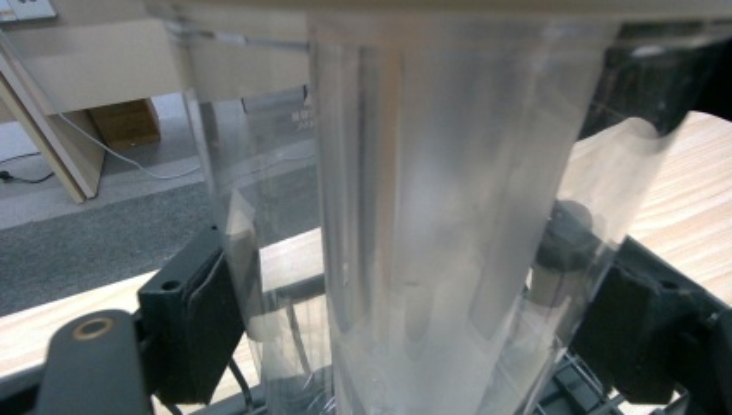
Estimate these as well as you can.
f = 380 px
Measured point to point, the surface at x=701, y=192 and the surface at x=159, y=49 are 134.8 cm apart.
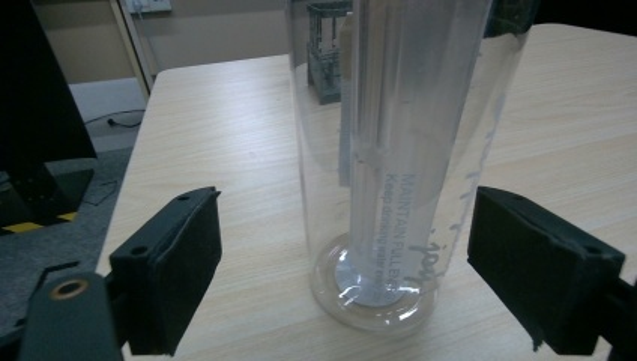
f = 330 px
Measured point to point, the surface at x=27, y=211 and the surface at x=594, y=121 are 163.8 cm apart.
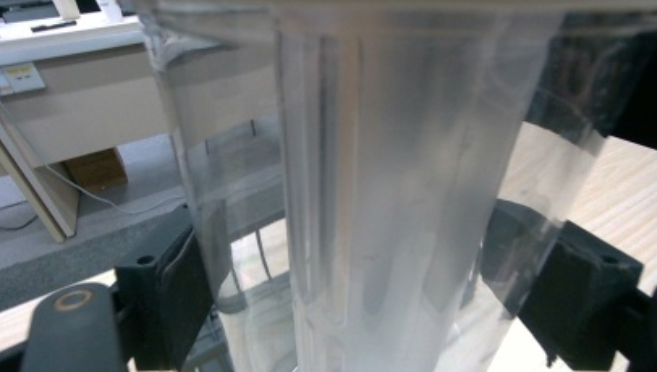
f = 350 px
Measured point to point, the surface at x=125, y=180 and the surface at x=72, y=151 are 47.7 cm apart.
